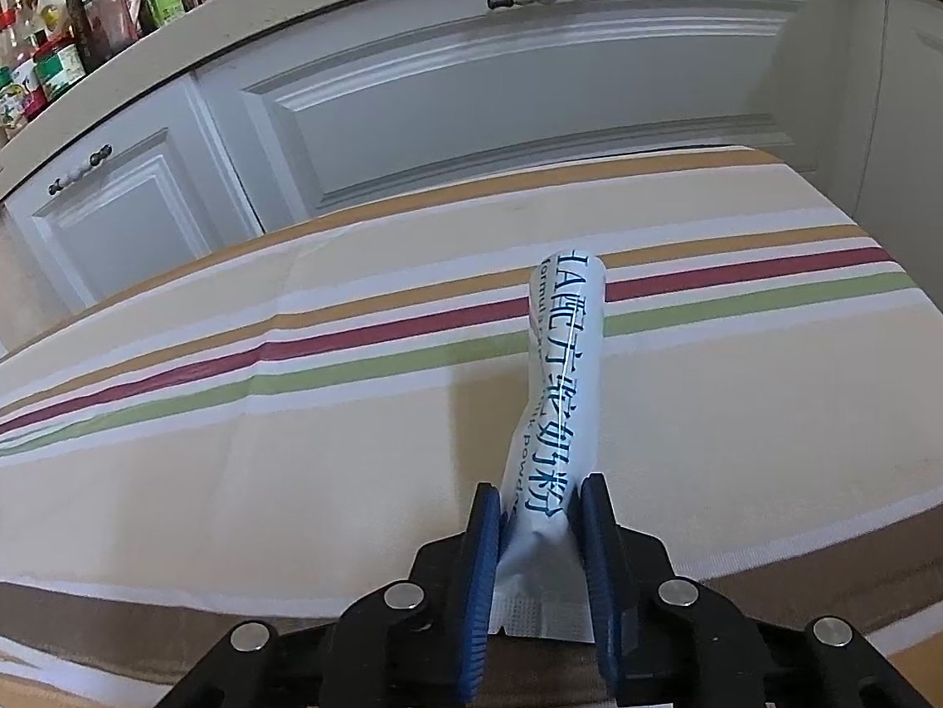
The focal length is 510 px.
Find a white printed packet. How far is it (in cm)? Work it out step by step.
Pixel: (552, 449)
Edge pixels: (511, 440), (597, 447)
Apparent size = sqrt((597 - 511)**2 + (447 - 440)**2) = 86 px
Actual size ~ 2.1 cm
Depth = focal length * actual size / apparent size = 510 * 2.1 / 86 = 12.5 cm
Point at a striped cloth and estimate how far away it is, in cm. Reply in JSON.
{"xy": [252, 434], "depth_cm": 17.5}
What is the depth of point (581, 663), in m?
0.110
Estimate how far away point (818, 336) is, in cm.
16.9
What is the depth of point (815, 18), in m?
0.460
